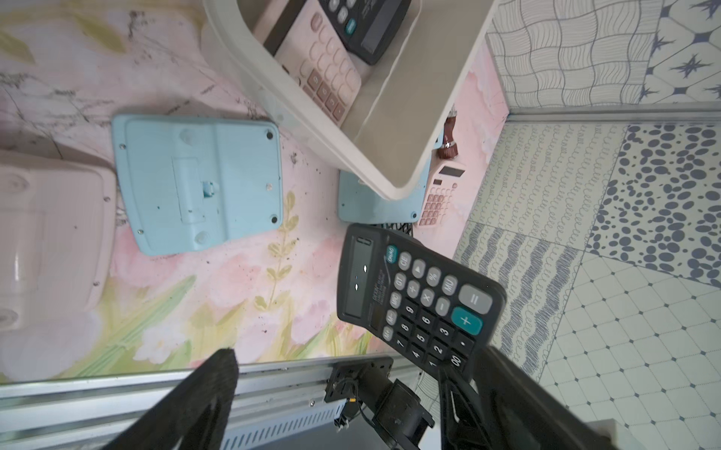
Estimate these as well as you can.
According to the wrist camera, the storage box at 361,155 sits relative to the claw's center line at 3.9 centimetres up.
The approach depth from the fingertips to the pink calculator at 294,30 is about 24.9 centimetres.
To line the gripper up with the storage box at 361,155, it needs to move 0.5 centimetres to the right.
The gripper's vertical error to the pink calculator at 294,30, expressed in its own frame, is 13.3 centimetres up.
